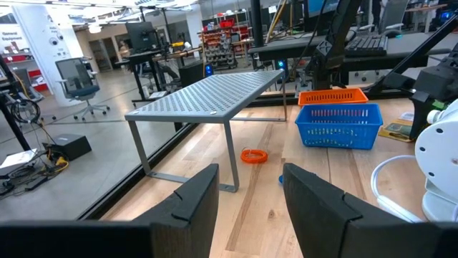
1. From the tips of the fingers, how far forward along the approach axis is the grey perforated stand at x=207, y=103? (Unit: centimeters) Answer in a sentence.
Looking down the gripper's axis, the fingertips are behind the grey perforated stand at x=207, y=103 by 30.4cm.
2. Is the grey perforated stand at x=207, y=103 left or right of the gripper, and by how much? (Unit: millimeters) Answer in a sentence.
Taken left-right from the claw, the grey perforated stand at x=207, y=103 is located 52mm to the left.
